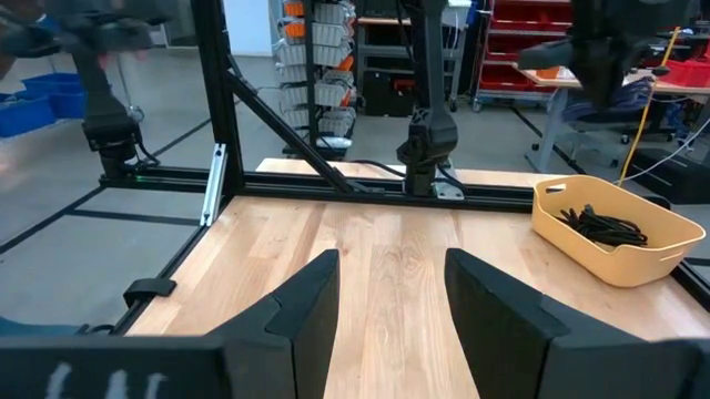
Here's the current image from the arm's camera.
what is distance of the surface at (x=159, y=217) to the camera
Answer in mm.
2136 mm
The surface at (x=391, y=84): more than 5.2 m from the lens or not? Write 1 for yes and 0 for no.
0
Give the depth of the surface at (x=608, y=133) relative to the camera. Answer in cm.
347.0 cm
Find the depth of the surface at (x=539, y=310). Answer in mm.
66 mm
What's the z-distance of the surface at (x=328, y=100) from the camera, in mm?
2691 mm
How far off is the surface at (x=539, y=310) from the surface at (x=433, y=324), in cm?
38.5 cm
